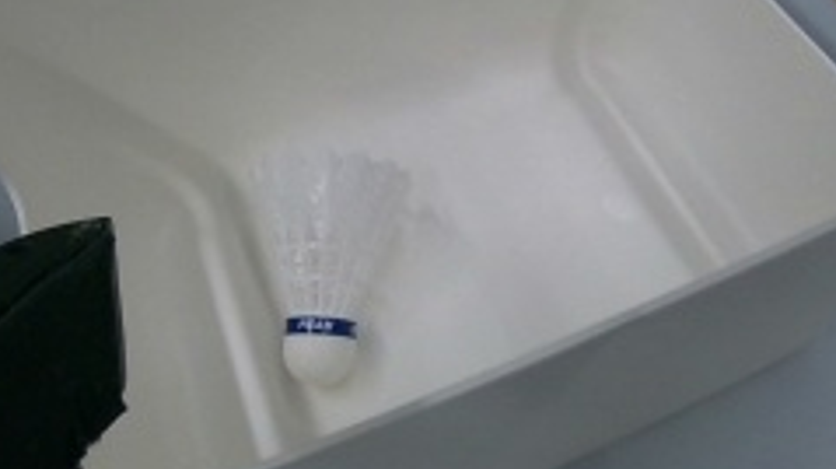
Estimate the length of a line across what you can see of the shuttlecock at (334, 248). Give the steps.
Real span ≈ 8.3 cm
Edges: (334, 155), (334, 386)
Apparent span = 386 − 155 = 231 px
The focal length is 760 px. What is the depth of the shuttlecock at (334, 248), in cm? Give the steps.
Distance = focal length × real span / apparent span = 760 × 8.3 / 231 = 27.3 cm
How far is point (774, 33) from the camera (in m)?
0.262
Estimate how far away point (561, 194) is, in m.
0.318
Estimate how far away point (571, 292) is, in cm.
29.2
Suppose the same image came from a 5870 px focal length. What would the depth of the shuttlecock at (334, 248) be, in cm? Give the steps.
Distance = focal length × real span / apparent span = 5870 × 8.3 / 231 = 210.9 cm
